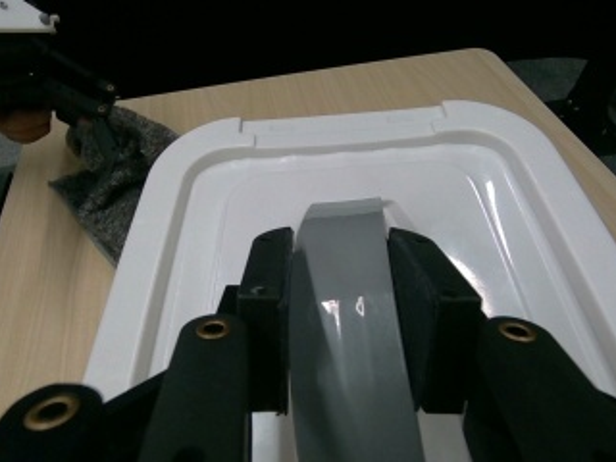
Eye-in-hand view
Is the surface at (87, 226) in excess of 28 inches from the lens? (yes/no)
no
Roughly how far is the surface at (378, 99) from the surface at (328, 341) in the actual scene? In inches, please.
about 18.5 inches
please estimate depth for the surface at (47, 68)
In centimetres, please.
about 32.0 centimetres
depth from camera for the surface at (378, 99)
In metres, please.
about 0.508 metres
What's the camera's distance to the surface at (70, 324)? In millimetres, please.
about 328 millimetres
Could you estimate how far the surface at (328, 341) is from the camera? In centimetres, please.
about 8.1 centimetres
